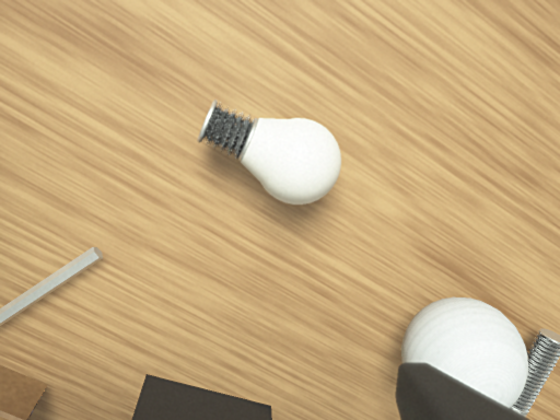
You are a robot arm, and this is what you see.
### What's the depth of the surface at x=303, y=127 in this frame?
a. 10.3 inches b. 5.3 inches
b

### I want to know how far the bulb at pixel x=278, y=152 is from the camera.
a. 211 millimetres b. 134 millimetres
b

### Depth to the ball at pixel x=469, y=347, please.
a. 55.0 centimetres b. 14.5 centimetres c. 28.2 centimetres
b

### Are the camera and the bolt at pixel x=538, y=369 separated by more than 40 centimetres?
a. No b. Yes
a

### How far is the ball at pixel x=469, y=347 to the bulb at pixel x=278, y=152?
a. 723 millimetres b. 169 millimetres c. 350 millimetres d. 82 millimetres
d

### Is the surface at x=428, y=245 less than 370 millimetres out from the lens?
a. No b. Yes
b

